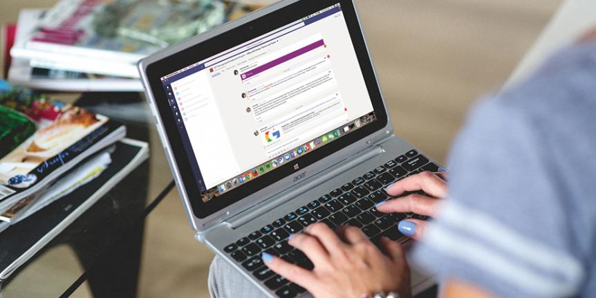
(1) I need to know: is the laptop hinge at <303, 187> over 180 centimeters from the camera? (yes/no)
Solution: no
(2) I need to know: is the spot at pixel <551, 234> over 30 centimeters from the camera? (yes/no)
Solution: yes
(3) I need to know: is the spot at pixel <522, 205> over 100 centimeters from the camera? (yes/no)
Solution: no
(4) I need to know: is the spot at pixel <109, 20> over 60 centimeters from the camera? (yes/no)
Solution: yes
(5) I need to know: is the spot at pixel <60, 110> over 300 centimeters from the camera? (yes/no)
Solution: no
